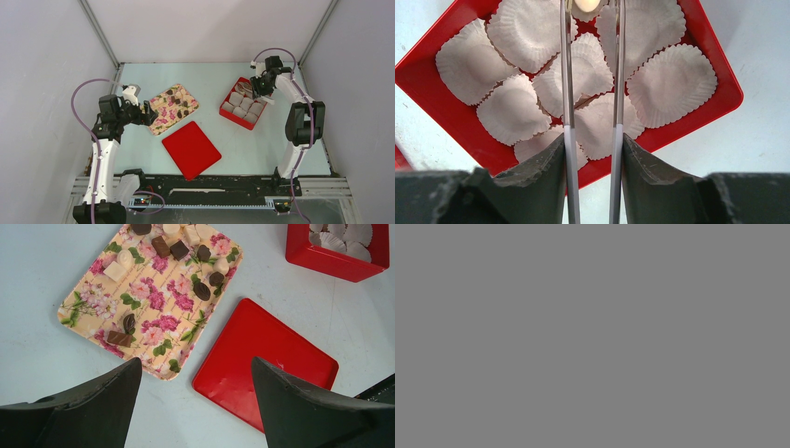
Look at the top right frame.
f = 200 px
(1) Where along the depth axis is the red box at <446, 117>, counting from the camera? I need it in millimeters. Digits only.
Solution: 204
(2) Sideways move to line up with the red box at <446, 117>, please. I need it in millimeters. Digits only. Positive means right.
Solution: -151
